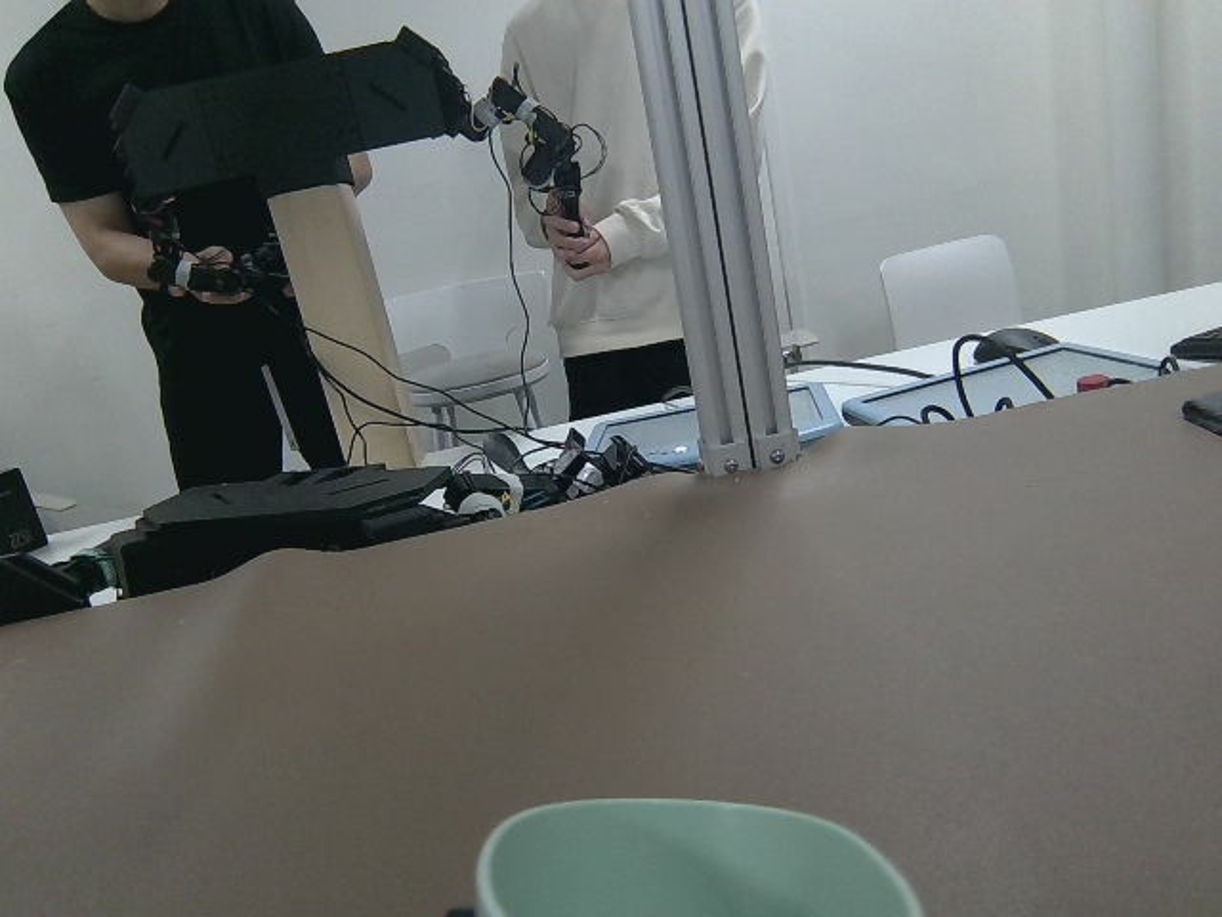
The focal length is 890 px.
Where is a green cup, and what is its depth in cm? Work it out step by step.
Location: (592, 858)
Opposite edges: (480, 858), (884, 858)
Span in pixels = 884 - 480 = 404 px
Physical span: about 8.8 cm
Distance from the camera = focal length * physical span / span in pixels = 890 * 8.8 / 404 = 19.4 cm
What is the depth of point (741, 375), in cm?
60.4
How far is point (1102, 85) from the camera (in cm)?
222.6
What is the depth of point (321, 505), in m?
0.68
